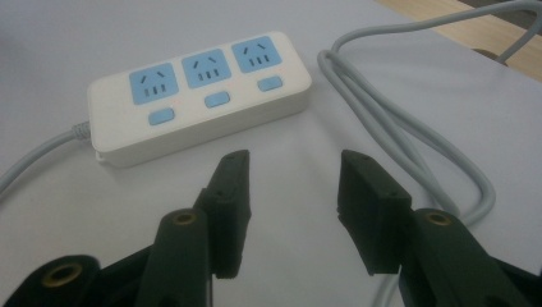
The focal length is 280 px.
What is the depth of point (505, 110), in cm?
23.6
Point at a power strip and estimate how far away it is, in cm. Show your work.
Position in the image: (170, 105)
Opposite edges: (90, 130), (301, 62)
Size in pixels = √((301 - 90)² + (130 - 62)²) = 222 px
Actual size ≈ 16.4 cm
Distance = focal length · actual size / size in pixels = 280 · 16.4 / 222 = 20.7 cm
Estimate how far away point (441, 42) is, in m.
0.27
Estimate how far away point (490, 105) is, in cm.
23.9
